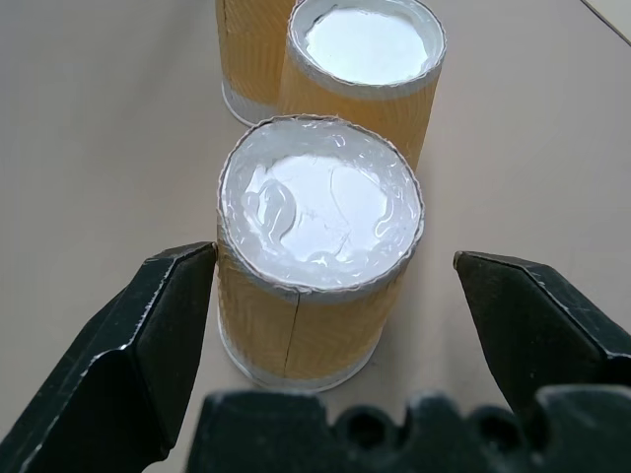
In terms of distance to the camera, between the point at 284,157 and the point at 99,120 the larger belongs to the point at 99,120.
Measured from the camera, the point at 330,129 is 0.107 m away.
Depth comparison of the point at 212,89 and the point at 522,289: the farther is the point at 212,89.
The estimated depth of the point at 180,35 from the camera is 0.239 m.
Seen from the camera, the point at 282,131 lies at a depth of 0.106 m.
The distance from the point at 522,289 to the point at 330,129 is 0.062 m.
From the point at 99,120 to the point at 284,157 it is 0.149 m.
